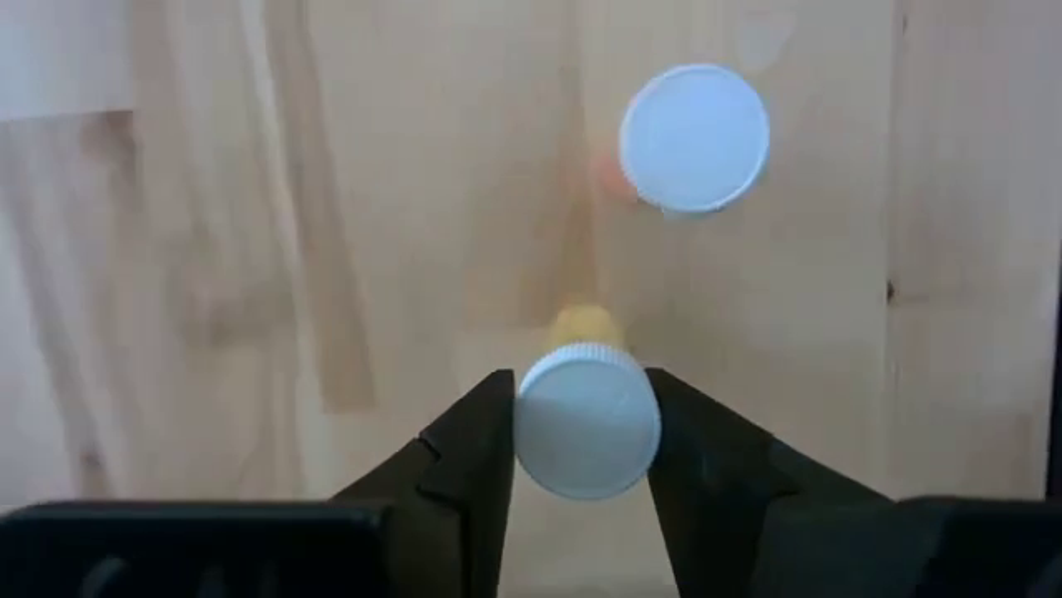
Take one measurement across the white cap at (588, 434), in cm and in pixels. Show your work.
Actual span ≈ 2.7 cm
Opposite edges: (588, 343), (588, 499)
Apparent span = 499 - 343 = 156 px
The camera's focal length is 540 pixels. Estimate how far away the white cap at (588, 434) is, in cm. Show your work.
Distance = focal length * actual span / apparent span = 540 * 2.7 / 156 = 9.3 cm
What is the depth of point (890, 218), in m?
0.167
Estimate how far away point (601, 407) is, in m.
0.092
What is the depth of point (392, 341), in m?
0.172
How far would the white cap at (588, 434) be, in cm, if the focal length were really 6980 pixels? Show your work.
Distance = focal length * actual span / apparent span = 6980 * 2.7 / 156 = 120.8 cm
